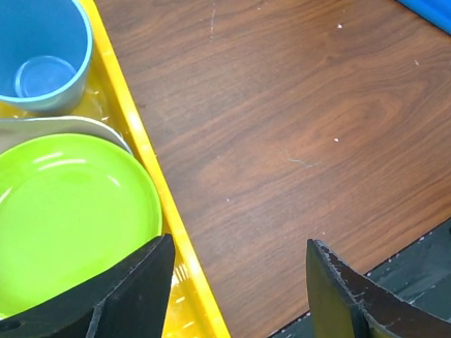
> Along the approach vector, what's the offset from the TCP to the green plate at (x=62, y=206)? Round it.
Approx. 12 centimeters.
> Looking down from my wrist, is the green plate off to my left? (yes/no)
Yes.
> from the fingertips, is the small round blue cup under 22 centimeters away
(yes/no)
No.
